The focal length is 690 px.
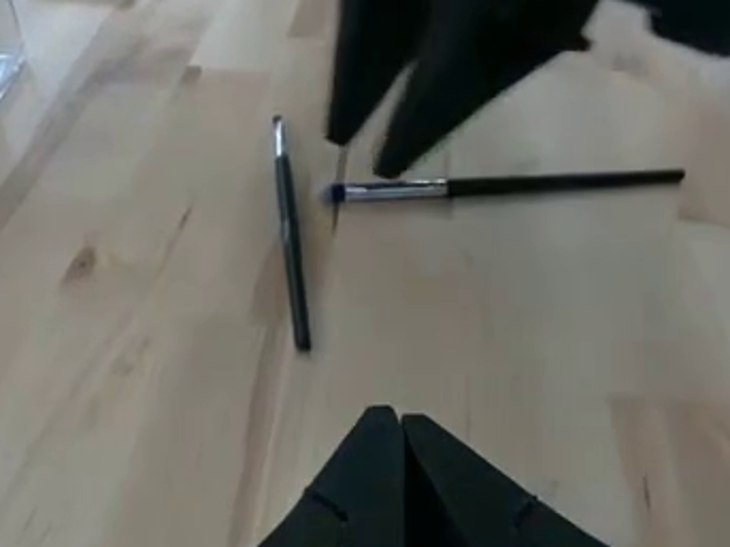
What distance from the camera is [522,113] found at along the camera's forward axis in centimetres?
33.0

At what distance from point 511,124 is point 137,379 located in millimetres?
208

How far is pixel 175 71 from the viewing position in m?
0.344

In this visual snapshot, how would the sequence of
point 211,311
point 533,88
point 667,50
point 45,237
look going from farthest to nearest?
point 667,50
point 533,88
point 45,237
point 211,311

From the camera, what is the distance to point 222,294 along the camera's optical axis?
22.5cm

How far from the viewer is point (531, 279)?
24.0 centimetres

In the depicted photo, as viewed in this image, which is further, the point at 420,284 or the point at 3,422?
the point at 420,284

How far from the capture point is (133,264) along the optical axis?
233 mm

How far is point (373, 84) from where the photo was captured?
9.99 inches

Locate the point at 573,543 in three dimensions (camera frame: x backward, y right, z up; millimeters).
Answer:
(-65, 20, -26)

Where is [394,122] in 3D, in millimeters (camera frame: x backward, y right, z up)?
(-233, 10, 50)

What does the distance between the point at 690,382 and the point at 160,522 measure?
15.8 cm

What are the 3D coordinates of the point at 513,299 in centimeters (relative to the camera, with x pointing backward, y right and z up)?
(-23.2, 5.0, -0.9)

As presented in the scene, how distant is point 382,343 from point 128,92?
7.58 inches

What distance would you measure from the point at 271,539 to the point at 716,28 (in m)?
0.169

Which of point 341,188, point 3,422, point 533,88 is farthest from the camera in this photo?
point 533,88

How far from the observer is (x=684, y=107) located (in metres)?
0.345

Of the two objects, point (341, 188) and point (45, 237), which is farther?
point (341, 188)

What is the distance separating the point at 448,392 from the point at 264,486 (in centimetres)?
6.0

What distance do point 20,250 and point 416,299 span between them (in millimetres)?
137

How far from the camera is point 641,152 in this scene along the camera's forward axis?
1.019 ft

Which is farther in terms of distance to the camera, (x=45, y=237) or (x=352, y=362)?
(x=45, y=237)

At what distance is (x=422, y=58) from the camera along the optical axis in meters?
0.221
